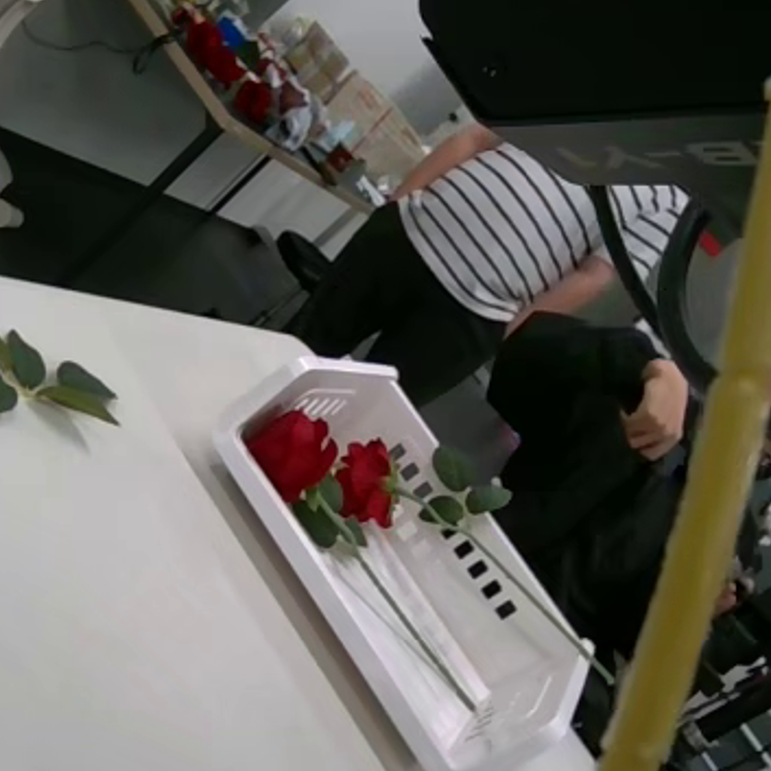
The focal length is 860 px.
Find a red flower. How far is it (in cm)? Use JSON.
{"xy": [293, 453], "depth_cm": 72.2}
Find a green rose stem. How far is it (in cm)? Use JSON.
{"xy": [348, 540], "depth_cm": 76.8}
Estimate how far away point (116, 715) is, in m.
0.476
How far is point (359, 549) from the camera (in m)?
0.851
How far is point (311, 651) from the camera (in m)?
0.681
